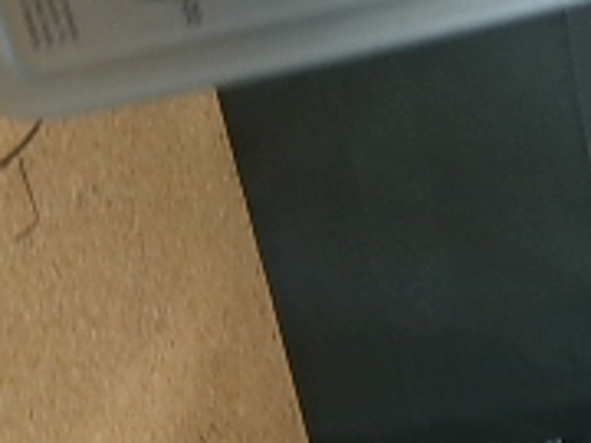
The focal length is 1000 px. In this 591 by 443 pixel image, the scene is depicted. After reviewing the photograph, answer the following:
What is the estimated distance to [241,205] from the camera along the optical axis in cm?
56.9

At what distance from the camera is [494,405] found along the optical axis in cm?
59.2

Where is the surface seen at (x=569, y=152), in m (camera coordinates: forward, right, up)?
(0.527, 0.146, 0.037)

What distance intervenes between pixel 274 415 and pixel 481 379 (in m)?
0.122

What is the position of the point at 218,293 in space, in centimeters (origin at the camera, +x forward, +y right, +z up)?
(50.8, -3.8, -3.6)

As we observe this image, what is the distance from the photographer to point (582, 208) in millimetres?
536

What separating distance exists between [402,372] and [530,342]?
78 millimetres

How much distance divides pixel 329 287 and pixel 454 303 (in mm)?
73

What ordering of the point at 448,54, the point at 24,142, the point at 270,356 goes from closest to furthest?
the point at 24,142 → the point at 448,54 → the point at 270,356

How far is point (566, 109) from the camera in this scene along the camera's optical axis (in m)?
0.519

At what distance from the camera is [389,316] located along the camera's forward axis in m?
0.586

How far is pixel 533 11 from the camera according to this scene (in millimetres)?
171

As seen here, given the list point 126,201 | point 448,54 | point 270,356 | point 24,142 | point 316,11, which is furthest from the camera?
point 270,356

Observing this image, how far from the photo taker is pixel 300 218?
0.577 metres

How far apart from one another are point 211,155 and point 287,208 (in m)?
0.063

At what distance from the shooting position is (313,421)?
62.1cm

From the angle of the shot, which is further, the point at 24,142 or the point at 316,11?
the point at 24,142

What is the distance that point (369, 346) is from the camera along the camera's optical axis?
1.953ft

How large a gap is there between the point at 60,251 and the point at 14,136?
0.044m

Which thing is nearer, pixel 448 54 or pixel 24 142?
pixel 24 142

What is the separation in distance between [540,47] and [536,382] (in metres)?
0.197

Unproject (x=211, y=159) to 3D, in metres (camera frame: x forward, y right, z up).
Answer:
(0.534, -0.044, 0.033)

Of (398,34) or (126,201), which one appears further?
(126,201)
